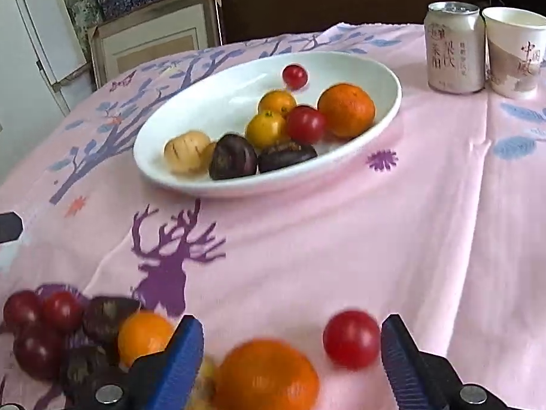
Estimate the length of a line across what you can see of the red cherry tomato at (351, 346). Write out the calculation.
Physical span ≈ 2.9 cm
Edge pixels: (351, 309), (351, 370)
Apparent span = 370 - 309 = 61 px
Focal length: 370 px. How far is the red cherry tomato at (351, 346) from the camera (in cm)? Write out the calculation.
Distance = focal length * physical span / apparent span = 370 * 2.9 / 61 = 17.6 cm
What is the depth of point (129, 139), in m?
0.422
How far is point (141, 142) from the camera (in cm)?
33.0
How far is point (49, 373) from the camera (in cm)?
18.9
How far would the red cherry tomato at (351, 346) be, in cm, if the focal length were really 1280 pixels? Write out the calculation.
Distance = focal length * physical span / apparent span = 1280 * 2.9 / 61 = 60.9 cm
